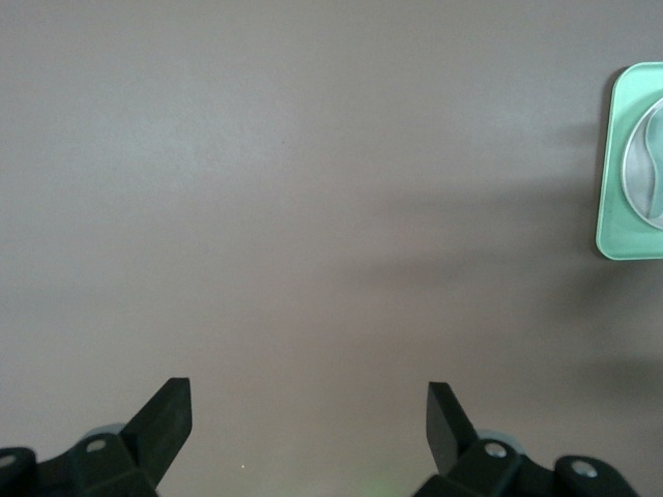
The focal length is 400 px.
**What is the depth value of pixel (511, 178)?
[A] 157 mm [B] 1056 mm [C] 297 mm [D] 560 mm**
D

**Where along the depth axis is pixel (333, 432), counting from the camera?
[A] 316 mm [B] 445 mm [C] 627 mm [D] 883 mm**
C

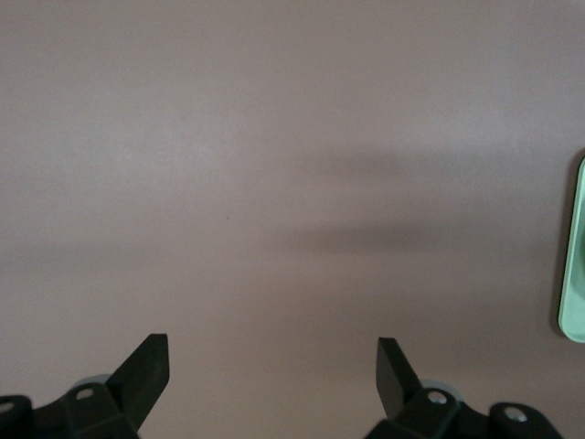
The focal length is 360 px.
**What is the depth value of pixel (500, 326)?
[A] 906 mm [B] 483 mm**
B

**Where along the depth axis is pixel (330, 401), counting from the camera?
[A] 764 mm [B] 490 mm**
B

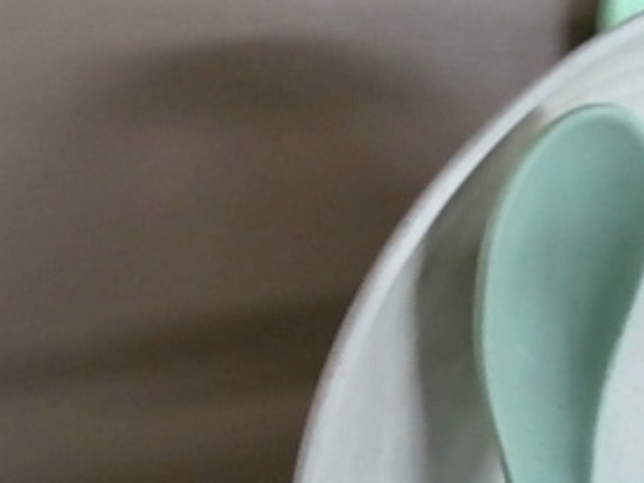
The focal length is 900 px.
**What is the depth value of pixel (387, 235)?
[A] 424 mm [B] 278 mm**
B

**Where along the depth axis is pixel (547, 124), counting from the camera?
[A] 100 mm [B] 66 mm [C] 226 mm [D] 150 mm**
D

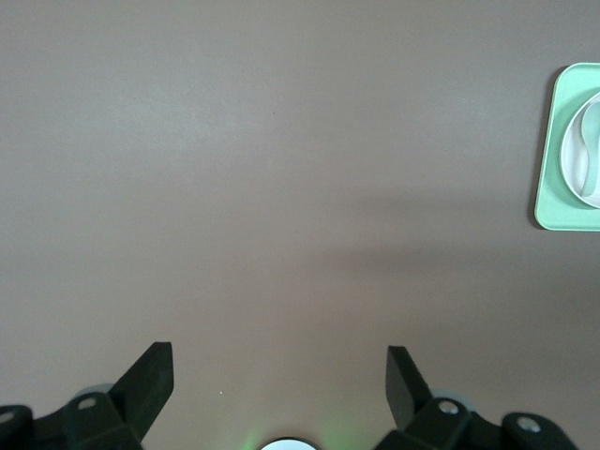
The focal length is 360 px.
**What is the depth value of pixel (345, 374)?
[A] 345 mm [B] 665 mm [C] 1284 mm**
B

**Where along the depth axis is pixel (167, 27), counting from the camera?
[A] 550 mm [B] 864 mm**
A

